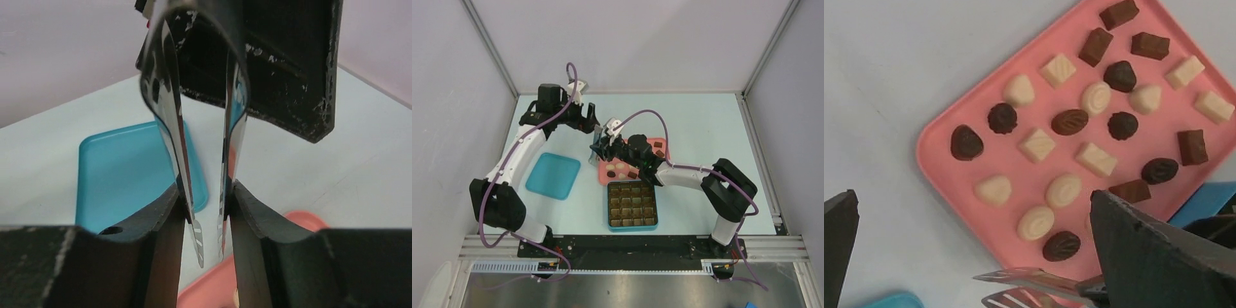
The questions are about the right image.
[request] Measure the gap from the fingertips to the pink tray seen at (1005, 157). I need it in mm.
[reply] approximately 237 mm
[request] The chocolate seen at (1070, 122), left of the hand or right of it?
[reply] right
